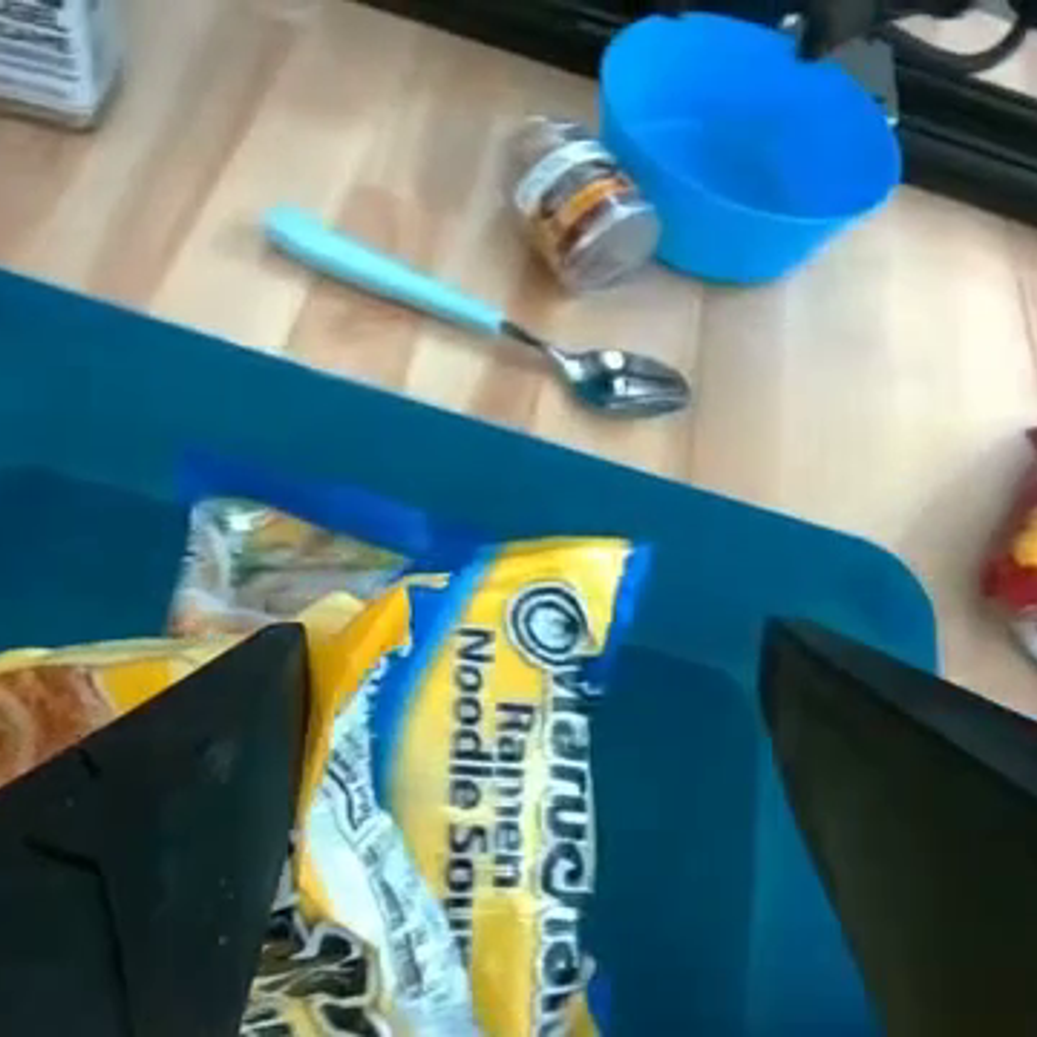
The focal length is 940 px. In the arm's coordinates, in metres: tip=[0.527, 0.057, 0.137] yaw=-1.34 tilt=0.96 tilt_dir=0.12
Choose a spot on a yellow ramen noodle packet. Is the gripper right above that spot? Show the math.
Yellow ramen noodle packet: pixel (473, 764)
Where the gripper would land: (442, 873)
Offset right in the image ≈ 0.006 m
Offset up in the image ≈ 0.021 m
Image right, in the arm's axes = (cos(yaw), sin(yaw)) = (cos(-1.34), sin(-1.34)) = (0.229, -0.973)
Image up, in the arm's axes = (-sin(yaw), cos(yaw)) = (0.973, 0.229)
Move = offset right × image right + offset up × image up = 0.006 × (0.229, -0.973) + 0.021 × (0.973, 0.229) = (0.022, -0.001) m
New position = tip + move = (0.527, 0.057) + (0.022, -0.001) = (0.549, 0.056) m
Distance to move = √(0.022² + (-0.001)²) = 0.022 m
Lined up (within 0.02 m)? 0.022 ≥ 0.02, so no
